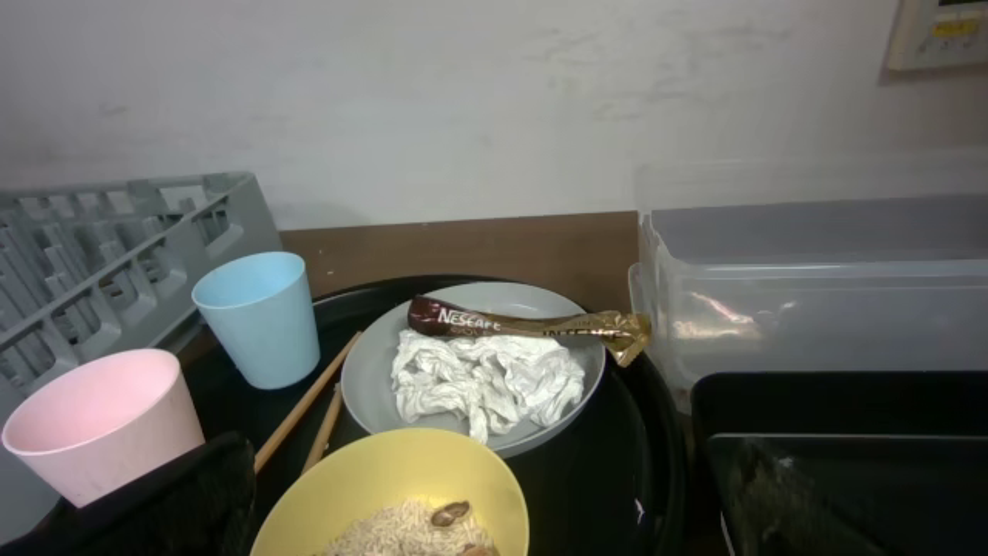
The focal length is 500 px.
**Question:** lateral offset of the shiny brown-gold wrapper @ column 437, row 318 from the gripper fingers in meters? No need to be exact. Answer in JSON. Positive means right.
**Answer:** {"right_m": -0.04}

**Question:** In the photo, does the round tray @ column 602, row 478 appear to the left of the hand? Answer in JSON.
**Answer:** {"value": false}

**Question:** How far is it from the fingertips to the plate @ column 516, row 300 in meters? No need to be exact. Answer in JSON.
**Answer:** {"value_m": 0.33}

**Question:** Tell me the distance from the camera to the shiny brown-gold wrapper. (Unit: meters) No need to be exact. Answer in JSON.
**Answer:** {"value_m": 0.37}

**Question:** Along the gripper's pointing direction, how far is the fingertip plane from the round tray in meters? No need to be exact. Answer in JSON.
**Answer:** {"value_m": 0.14}

